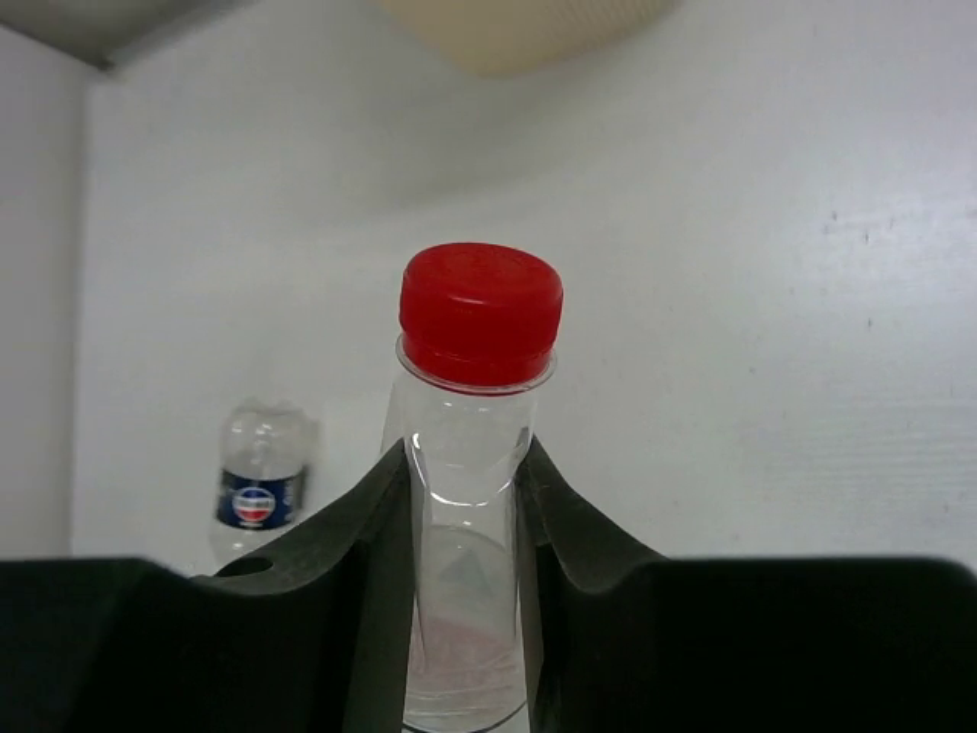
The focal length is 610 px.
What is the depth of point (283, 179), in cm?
51.0
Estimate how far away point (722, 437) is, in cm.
33.0
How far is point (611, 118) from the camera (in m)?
0.373
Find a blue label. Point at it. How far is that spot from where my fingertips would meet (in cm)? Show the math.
Where the fingertips would meet: pixel (470, 448), depth ~ 14.9 cm
Blue label: pixel (249, 503), depth ~ 43.0 cm
Forward = object depth - fingertip depth = 43.0 - 14.9 = 28.1 cm
Right of the fingertips ~ -16.8 cm
Down from the fingertips ~ 7.6 cm
Total distance = sqrt(forward**2 + right**2 + down**2) = sqrt(28.1**2 + (-16.8)**2 + 7.6**2) = 33.6 cm
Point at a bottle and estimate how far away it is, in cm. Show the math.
Position in the image: (266, 439)
Opposite edges: (220, 480), (302, 490)
Size in the image = sqrt((302 - 220)**2 + (490 - 480)**2) = 83 px
True size ~ 5.8 cm
Distance = focal length * true size / size in the image = 610 * 5.8 / 83 = 42.6 cm
